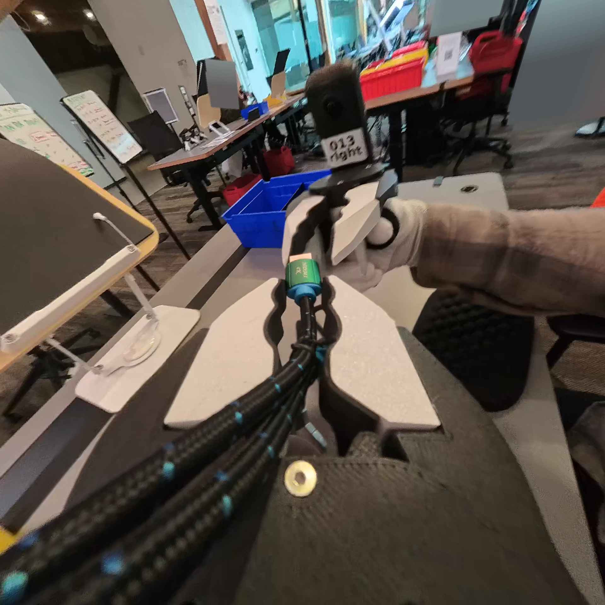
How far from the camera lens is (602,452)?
267mm

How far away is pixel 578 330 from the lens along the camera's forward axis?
289 millimetres

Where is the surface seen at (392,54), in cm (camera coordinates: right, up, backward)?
(80.4, 220.4, -226.1)

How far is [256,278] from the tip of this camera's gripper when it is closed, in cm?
45.1

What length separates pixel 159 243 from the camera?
9.607 ft

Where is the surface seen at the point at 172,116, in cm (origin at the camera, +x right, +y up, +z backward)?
(-153.5, 219.8, -300.4)

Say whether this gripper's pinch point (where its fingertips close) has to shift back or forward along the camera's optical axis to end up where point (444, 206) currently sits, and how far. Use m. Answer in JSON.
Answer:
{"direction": "forward", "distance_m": 0.130}

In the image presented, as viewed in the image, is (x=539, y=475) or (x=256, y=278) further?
(x=256, y=278)

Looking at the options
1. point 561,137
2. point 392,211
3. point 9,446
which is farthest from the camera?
point 561,137

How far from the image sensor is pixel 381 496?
47 millimetres

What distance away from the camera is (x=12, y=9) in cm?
413.9

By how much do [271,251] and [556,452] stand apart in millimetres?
582

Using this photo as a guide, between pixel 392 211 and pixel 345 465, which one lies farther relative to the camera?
pixel 392 211

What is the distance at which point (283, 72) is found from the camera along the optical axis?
10.027ft

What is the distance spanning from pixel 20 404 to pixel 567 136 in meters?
4.567

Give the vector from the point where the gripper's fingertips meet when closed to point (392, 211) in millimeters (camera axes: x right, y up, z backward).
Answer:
(80, 71, -85)

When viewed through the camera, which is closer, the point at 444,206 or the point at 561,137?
the point at 444,206

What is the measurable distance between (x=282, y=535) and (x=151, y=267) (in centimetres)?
291.9

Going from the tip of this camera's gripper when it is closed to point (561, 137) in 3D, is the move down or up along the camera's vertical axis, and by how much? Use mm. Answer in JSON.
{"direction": "up", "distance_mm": 1405}

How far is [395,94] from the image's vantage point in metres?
1.414

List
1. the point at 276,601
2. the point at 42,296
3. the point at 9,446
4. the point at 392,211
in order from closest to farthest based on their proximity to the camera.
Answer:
1. the point at 276,601
2. the point at 392,211
3. the point at 42,296
4. the point at 9,446

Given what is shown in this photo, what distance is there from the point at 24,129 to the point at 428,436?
1.740 metres

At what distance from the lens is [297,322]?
1.467ft

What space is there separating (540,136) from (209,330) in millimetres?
3433

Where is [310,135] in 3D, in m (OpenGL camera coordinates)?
(0.129, 2.784, -4.243)

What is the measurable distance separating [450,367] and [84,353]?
204.6 centimetres

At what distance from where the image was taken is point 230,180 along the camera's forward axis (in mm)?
4059
